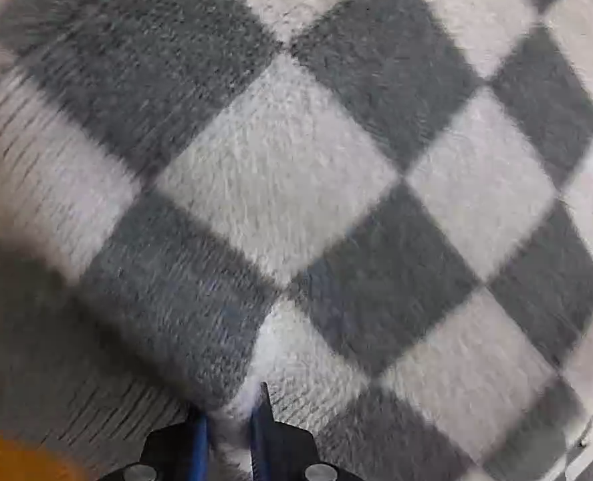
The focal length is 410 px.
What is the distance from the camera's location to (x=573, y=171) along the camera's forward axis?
0.129 meters

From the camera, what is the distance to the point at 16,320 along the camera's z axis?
0.093m

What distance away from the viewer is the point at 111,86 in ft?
0.266

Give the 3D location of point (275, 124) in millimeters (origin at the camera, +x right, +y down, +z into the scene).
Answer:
(-4, -28, 96)

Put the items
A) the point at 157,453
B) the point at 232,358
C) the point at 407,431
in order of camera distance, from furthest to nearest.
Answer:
the point at 407,431
the point at 232,358
the point at 157,453

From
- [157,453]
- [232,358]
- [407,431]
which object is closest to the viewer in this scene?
[157,453]

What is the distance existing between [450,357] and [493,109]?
3.21 inches

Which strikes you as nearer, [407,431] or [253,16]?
[253,16]

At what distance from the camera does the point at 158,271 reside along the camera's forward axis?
9.3cm

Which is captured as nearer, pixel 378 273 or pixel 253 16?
pixel 253 16

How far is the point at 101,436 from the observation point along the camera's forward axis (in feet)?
0.328

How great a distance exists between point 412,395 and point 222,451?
0.217 ft

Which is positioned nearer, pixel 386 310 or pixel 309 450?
pixel 309 450

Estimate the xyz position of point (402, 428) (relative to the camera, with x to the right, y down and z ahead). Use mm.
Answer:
(39, 64, 131)

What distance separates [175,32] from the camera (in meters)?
0.082

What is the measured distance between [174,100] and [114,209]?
2.8cm

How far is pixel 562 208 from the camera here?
0.439 ft

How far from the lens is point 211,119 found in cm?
9.1

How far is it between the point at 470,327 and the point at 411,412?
0.036m

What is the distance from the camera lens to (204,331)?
0.319ft

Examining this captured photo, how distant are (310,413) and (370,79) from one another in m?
0.096

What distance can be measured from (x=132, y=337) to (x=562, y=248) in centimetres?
15.4

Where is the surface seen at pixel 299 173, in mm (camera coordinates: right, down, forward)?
(1, -17, 102)
